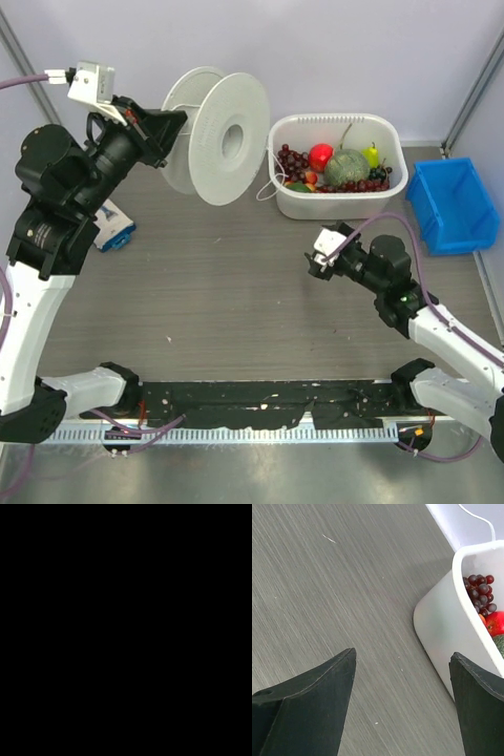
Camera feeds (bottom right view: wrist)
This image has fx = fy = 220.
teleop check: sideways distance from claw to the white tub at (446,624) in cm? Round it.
Right: 6 centimeters
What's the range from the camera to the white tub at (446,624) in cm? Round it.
31 centimeters
